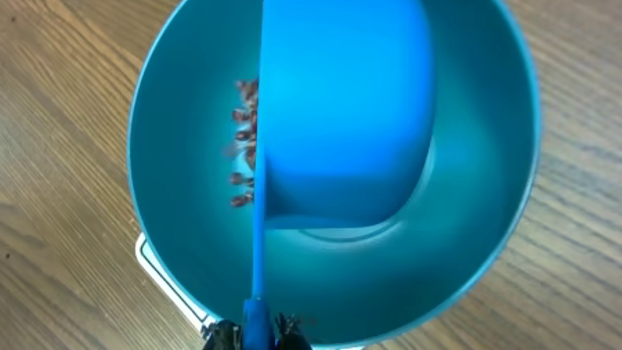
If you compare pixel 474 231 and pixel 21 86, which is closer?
pixel 474 231

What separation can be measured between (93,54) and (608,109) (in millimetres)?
345

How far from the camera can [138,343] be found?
30.6 centimetres

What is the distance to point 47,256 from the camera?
13.36 inches

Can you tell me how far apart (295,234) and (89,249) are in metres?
0.179

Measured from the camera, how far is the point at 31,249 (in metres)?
0.346

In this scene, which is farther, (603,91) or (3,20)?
(3,20)

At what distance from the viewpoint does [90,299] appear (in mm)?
322

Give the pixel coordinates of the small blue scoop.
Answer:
(351, 101)

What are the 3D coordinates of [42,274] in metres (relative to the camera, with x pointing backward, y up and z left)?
(-0.340, -0.080, 0.216)

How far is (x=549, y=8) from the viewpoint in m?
0.251

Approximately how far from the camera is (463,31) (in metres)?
0.182

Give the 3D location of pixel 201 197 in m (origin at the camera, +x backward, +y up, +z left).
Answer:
(-0.231, -0.012, 0.058)

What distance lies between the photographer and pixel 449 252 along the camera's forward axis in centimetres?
19.2

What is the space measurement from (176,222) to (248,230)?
4.5 cm

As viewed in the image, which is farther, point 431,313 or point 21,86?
point 21,86

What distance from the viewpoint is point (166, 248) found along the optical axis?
196 mm

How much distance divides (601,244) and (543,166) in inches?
1.80
